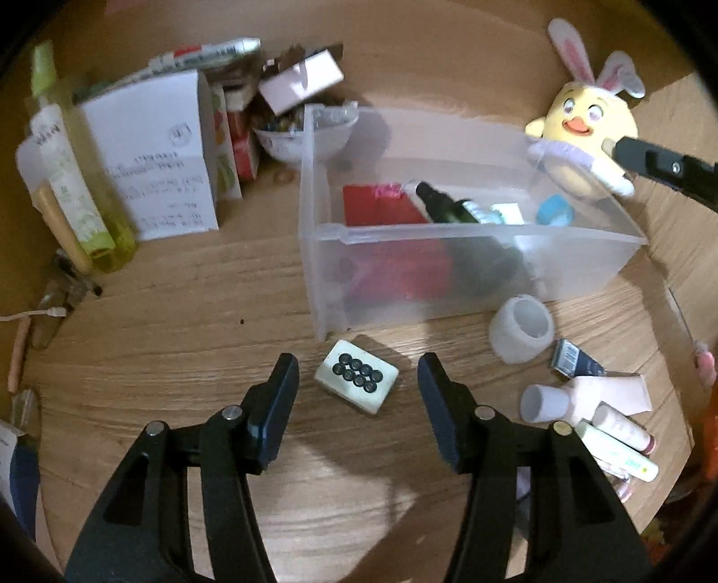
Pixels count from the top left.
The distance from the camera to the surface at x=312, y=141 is 0.13 m.
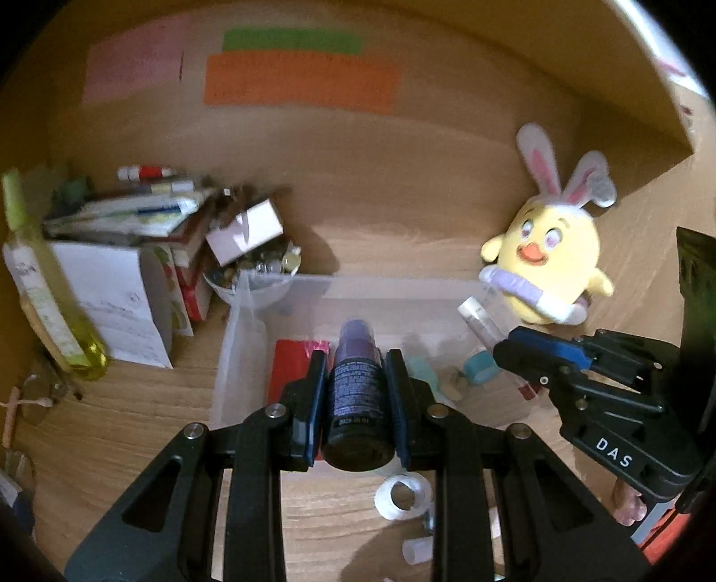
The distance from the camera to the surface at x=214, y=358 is 0.24 m.
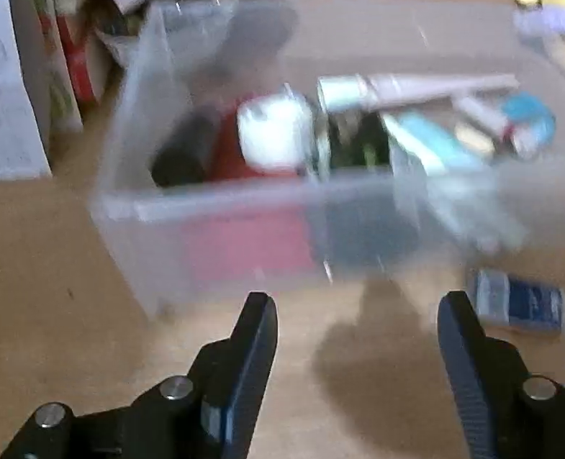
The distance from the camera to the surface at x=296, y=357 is 0.18 m.
